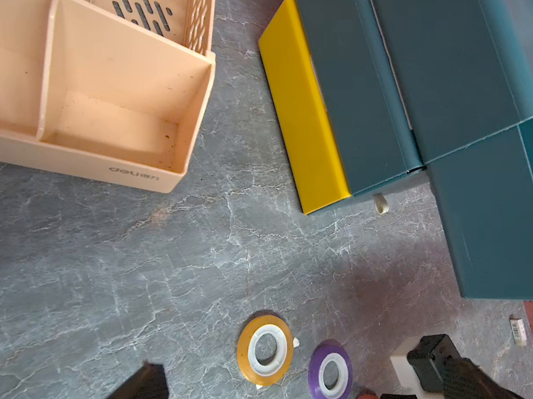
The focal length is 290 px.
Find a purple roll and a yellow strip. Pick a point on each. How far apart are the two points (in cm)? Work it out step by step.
Purple roll: at (331, 355), depth: about 30.5 cm
Yellow strip: at (284, 50), depth: about 30.4 cm
Difference across the image: about 30.0 cm
Depth difference = 30.5 - 30.4 = 0.1 cm
Straight-line distance = sqrt(difference across the image^2 + depth difference^2) = sqrt(30.0^2 + 0.1^2) = 30.0 cm
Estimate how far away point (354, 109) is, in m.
0.25
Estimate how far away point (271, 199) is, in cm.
31.4
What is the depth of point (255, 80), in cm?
34.1
